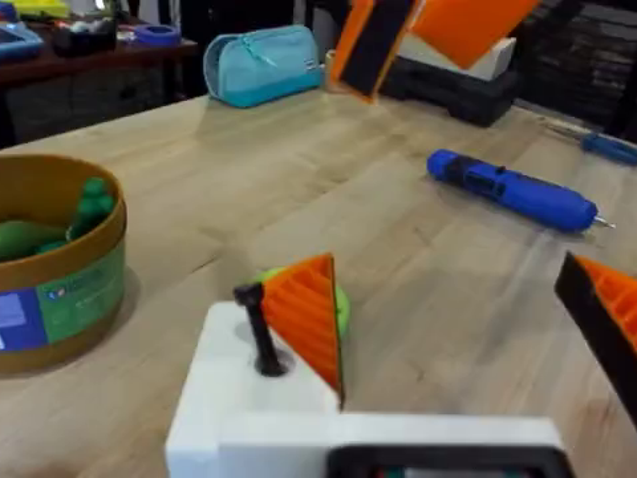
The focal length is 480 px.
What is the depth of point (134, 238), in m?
0.45
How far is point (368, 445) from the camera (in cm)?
9.8
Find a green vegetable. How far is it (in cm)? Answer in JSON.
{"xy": [29, 238], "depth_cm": 34.2}
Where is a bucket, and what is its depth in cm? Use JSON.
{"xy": [17, 287], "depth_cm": 27.1}
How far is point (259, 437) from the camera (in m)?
0.10
